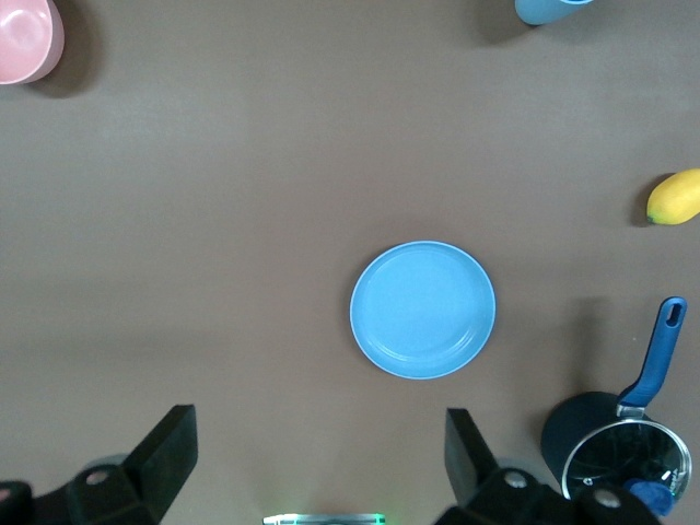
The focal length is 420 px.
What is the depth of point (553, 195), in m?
0.567
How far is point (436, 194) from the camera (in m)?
0.567
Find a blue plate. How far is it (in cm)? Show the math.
Position in the image: (423, 300)
Opposite edges: (350, 310), (494, 310)
Apparent span = 494 − 350 = 144 px
Physical span ≈ 20.0 cm
Depth = focal length × physical span / apparent span = 420 × 20.0 / 144 = 58.3 cm
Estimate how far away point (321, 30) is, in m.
0.523
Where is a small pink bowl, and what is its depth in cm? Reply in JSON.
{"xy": [30, 22], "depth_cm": 51.9}
